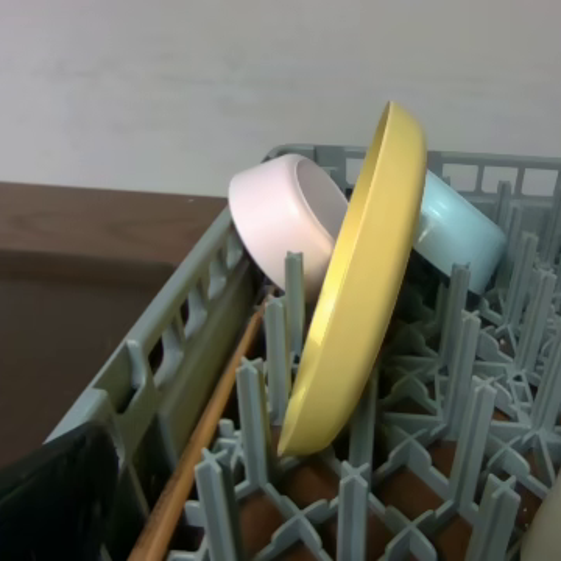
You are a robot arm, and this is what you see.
what is distance of the chopsticks located at column 208, row 427 to the camera
Answer: 287 mm
I'm aiming for the chopsticks located at column 208, row 427: left or right from here?
Answer: left
